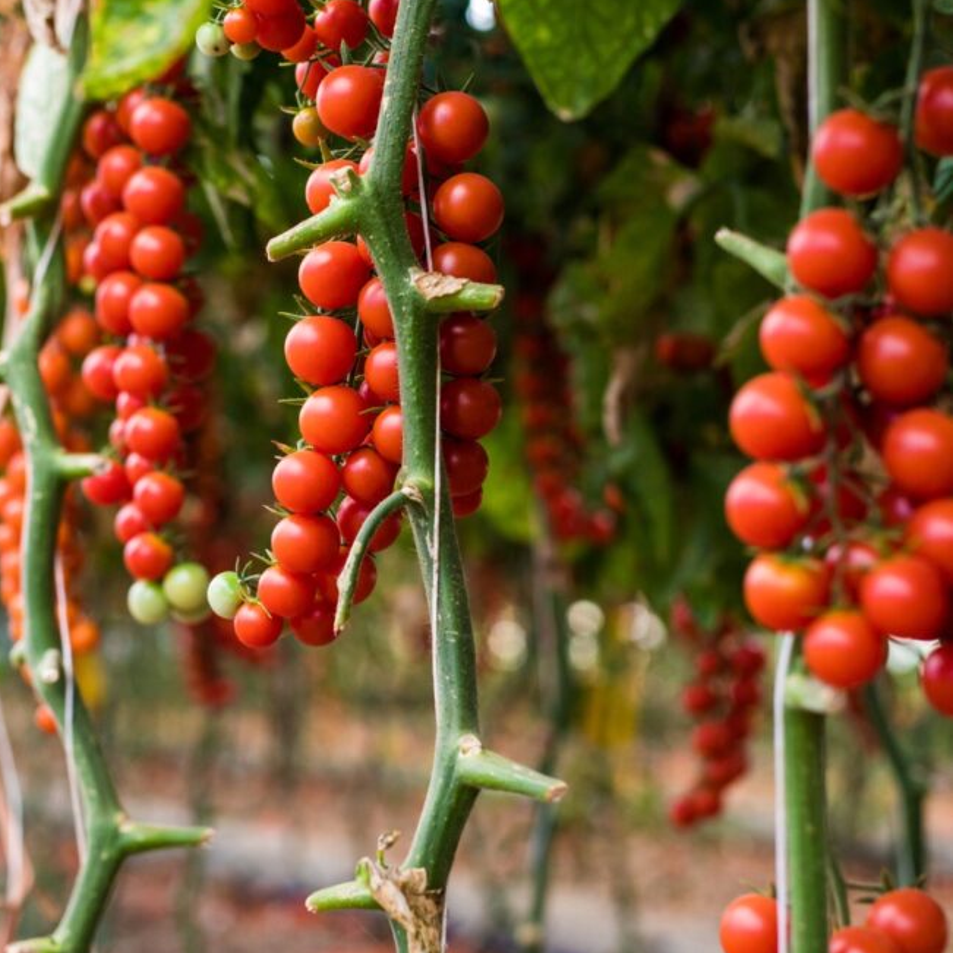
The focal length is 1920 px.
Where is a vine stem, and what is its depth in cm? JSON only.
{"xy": [425, 501], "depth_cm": 67.9}
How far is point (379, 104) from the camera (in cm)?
72.0
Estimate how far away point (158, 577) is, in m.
0.91
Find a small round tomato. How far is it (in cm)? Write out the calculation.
Pixel: (775, 419)
Edges: (737, 393), (817, 450)
Size in pixels = √((817 - 737)² + (450 - 393)²) = 98 px
Physical size ≈ 3.0 cm
Distance = focal length · physical size / size in pixels = 1920 · 3.0 / 98 = 58.8 cm
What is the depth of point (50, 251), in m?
1.00
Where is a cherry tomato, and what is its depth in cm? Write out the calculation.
Pixel: (830, 253)
Edges: (801, 221), (862, 287)
Size in pixels = √((862 - 801)² + (287 - 221)²) = 90 px
Physical size ≈ 2.8 cm
Distance = focal length · physical size / size in pixels = 1920 · 2.8 / 90 = 59.7 cm
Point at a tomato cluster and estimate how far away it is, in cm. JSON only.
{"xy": [346, 277], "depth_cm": 71.8}
